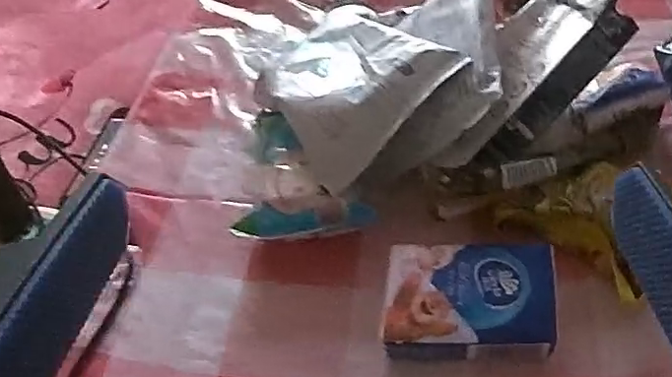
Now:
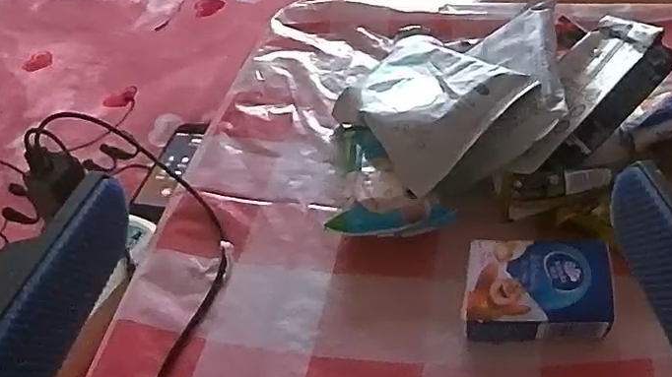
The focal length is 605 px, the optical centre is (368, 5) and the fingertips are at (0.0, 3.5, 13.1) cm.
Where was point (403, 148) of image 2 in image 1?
[316, 138]
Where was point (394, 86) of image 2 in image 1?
[312, 66]
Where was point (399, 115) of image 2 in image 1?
[314, 101]
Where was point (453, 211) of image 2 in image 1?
[376, 209]
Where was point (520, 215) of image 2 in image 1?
[451, 213]
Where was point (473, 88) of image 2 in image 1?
[396, 67]
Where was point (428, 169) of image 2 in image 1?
[343, 163]
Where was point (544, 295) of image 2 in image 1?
[474, 311]
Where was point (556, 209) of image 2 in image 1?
[493, 205]
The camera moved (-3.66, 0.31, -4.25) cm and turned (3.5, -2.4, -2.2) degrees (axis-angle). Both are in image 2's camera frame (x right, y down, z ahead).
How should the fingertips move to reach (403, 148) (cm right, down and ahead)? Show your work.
Same point in image 1: (316, 138)
Lens distortion: small
Without the rotation = (316, 138) rotated by (-3.5, 2.4, 2.2) degrees = (335, 175)
Shift in x = 335 - 403 = -68 px
Pixels from centre = 335 - 368 = -33 px
Depth = (focal length * move right - pixels from centre * move ahead) / shift = (605 * (-3.66) - (-33) * (-4.25)) / (-68) = (-2214.3 - 140.25) / (-68) = -2354.55 / (-68) = 34.6 cm
Right of the camera ≈ 2.1 cm
Down from the camera ≈ 8.3 cm
Offset = (right, down, depth) - fingertips = (2.1, 8.3, 34.6) - (0.0, 3.5, 13.1) = (2.1, 4.8, 21.5) cm
Between the fingers? no
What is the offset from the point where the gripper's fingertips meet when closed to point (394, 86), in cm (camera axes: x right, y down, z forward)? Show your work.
Same point in image 1: (312, 66)
Lens distortion: small
Without the rotation = (312, 66) rotated by (-3.5, 2.4, 2.2) degrees = (334, 102)
Shift in x = 334 - 394 = -60 px
Pixels from centre = 334 - 368 = -34 px
Depth = (focal length * move right - pixels from centre * move ahead) / shift = (605 * (-3.66) - (-34) * (-4.25)) / (-60) = (-2214.3 - 144.5) / (-60) = -2358.8 / (-60) = 39.3 cm
Right of the camera = (x - centre x) * depth / focal length = (394 - 368) * 39.3 / 605 = 1.7 cm
Down from the camera = (y - centre y) * depth / focal length = (86 - 5) * 39.3 / 605 = 5.3 cm
Offset = (right, down, depth) - fingertips = (1.7, 5.3, 39.3) - (0.0, 3.5, 13.1) = (1.7, 1.8, 26.2) cm
Between the fingers? no
